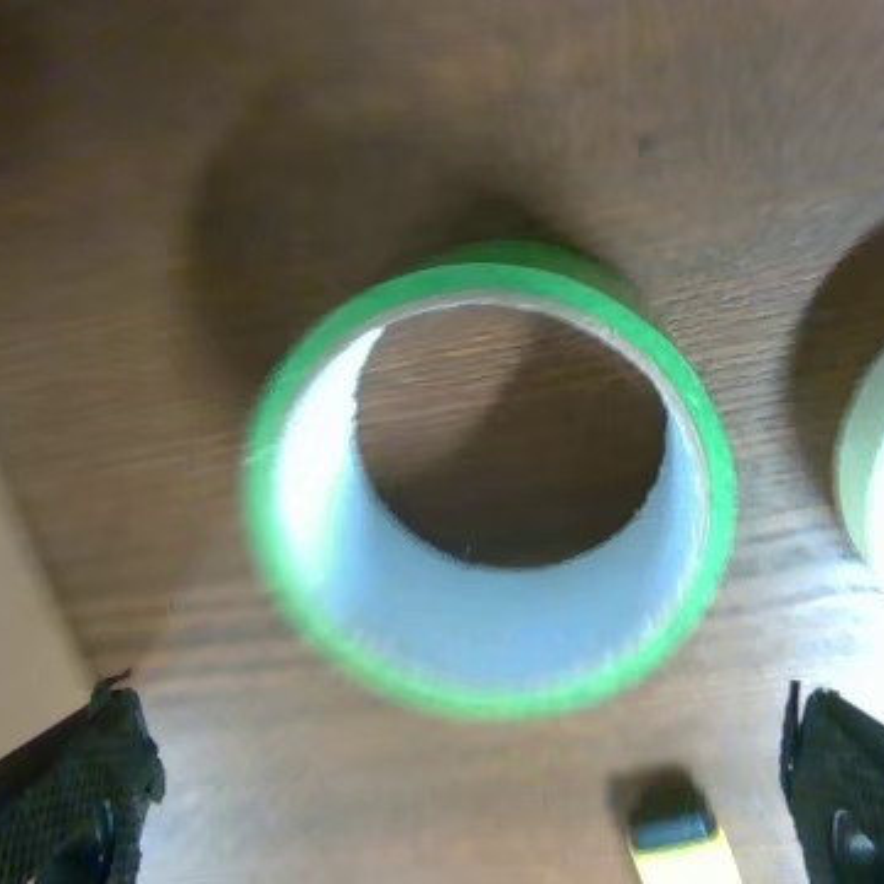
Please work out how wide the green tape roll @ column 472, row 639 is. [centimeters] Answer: 9.0
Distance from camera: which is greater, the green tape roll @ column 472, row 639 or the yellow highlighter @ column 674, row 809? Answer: yellow highlighter
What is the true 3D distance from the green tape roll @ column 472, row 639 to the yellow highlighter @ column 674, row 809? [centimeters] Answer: 9.5
